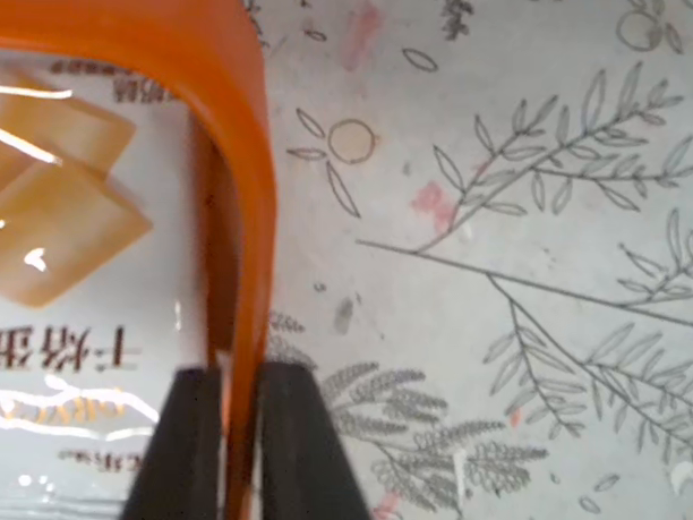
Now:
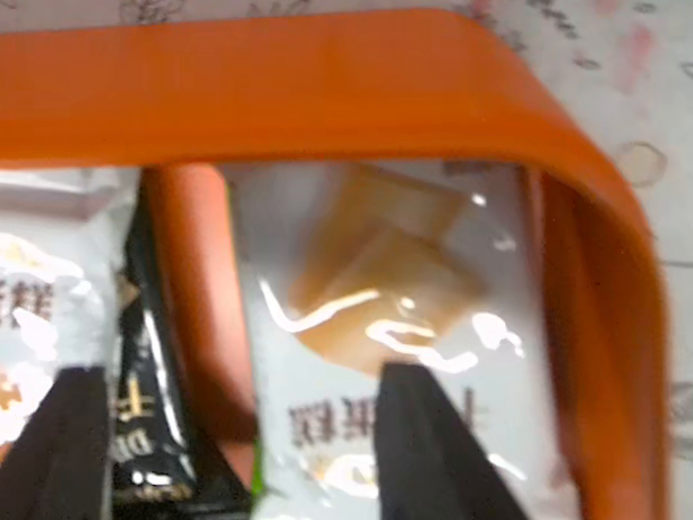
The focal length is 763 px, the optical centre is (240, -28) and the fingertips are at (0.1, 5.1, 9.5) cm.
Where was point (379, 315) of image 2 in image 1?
[37, 242]
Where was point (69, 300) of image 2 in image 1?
out of view
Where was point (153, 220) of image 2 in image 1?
out of view
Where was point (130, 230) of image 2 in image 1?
out of view
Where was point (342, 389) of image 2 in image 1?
out of view
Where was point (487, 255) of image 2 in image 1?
[152, 193]
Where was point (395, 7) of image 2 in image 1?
out of view
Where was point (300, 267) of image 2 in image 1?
out of view
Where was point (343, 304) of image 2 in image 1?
out of view
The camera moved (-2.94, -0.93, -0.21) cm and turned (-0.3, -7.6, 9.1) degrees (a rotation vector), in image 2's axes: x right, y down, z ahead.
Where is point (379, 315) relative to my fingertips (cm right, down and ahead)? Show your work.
Same point in image 1: (37, 242)
Lens distortion: small
Corrected for the turn = (37, 242) rotated by (0.3, 7.6, -9.1) degrees = (186, 252)
Shift in x = 186 - 379 = -193 px
Pixels from centre = 186 - 240 = -54 px
Depth = (focal length * move right - pixels from centre * move ahead) / shift = (763 * (-2.94) - (-54) * (-0.21)) / (-193) = (-2243.22 - 11.34) / (-193) = -2254.56 / (-193) = 11.7 cm
Right of the camera ≈ 2.1 cm
Down from the camera ≈ 4.9 cm
From the fingertips = (right, down, depth) - fingertips = (2.1, 4.9, 11.7) - (0.1, 5.1, 9.5) = (2.0, -0.2, 2.2) cm
Would closing now pinch that exact spot? no
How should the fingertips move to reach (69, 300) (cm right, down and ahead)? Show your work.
Same point in image 1: out of view, so can't triangulate
Depth ≈ 12.0 cm
Right of the camera ≈ -2.7 cm
Down from the camera ≈ 4.8 cm
From the fingertips = (right, down, depth) - fingertips = (-2.7, 4.8, 12.0) - (0.1, 5.1, 9.5) = (-2.8, -0.3, 2.5) cm
Would closing now pinch that exact spot? no
